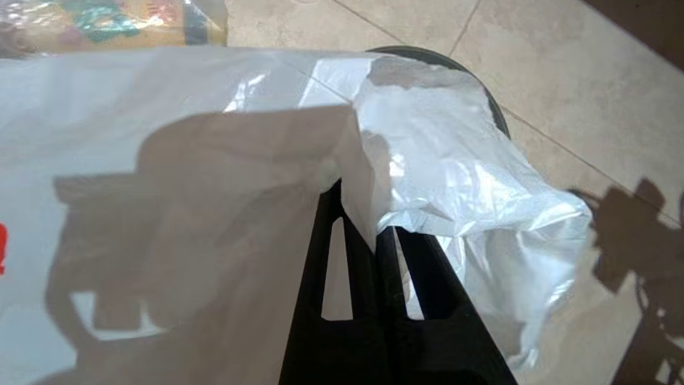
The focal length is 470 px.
- What's the depth of the surface at (604, 115) in this frame?
- 59.0 centimetres
- What's the range from the camera to the surface at (487, 1)?
- 56.0 centimetres
- Need depth of the surface at (669, 217) from the camera.
- 60.4 centimetres
- Checking: how far is the surface at (601, 187) from my camera right now?
- 58.4 centimetres
- What's the distance to the surface at (340, 42) from the camera position?
- 51.5 centimetres
- Checking: how far is the surface at (581, 70) from my camera right now?
- 58.6 centimetres
- What's the z-distance of the surface at (656, 312) from the camera?
- 59.3 centimetres
